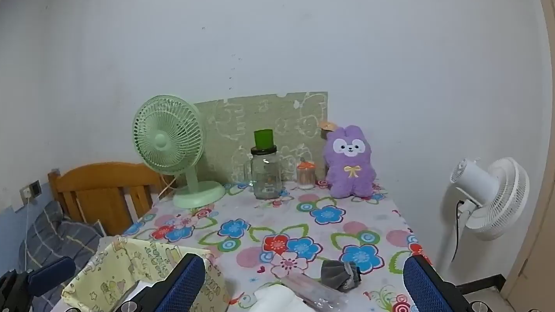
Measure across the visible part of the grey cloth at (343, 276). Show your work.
Real size ≈ 5.9 cm
Edge pixels: (320, 274), (360, 278)
Size in pixels = √((360 − 320)² + (278 − 274)²) = 40 px
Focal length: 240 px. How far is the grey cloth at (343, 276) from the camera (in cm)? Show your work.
Distance = focal length × real size / size in pixels = 240 × 5.9 / 40 = 35.4 cm
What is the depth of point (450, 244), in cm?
88.4
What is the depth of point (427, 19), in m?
0.571
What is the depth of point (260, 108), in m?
0.714
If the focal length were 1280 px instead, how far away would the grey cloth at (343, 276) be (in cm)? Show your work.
Distance = focal length × real size / size in pixels = 1280 × 5.9 / 40 = 188.8 cm
